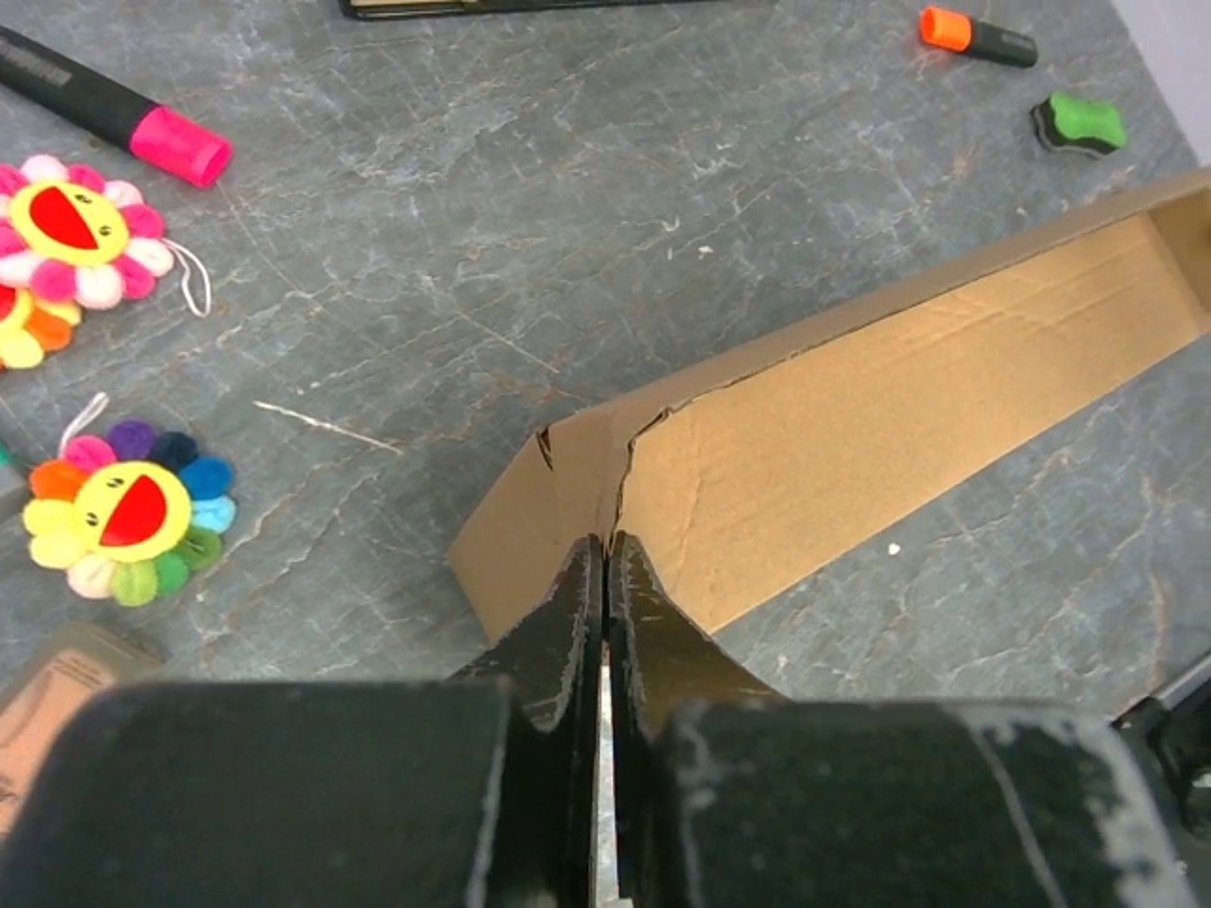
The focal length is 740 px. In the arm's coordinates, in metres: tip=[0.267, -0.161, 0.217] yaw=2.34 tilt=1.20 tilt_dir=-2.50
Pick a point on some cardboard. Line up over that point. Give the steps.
Cardboard: at (754, 464)
Spot straight below the gripper: (471, 626)
Offset right in the picture ≈ 0.046 m
Offset up in the picture ≈ 0.027 m
Picture right, in the arm's axes = (cos(yaw), sin(yaw)) = (cos(2.34), sin(2.34)) = (-0.696, 0.718)
Picture up, in the arm's axes = (-sin(yaw), cos(yaw)) = (-0.718, -0.696)
Move = offset right · picture right + offset up · picture up = 0.046 · (-0.696, 0.718) + 0.027 · (-0.718, -0.696) = (-0.051, 0.014) m
New position = tip + move = (0.267, -0.161) + (-0.051, 0.014) = (0.216, -0.147) m
Distance to move = √((-0.051)² + 0.014²) = 0.053 m
Lined up to begin with (within 0.02 m)? 0.053 ≥ 0.02, so no
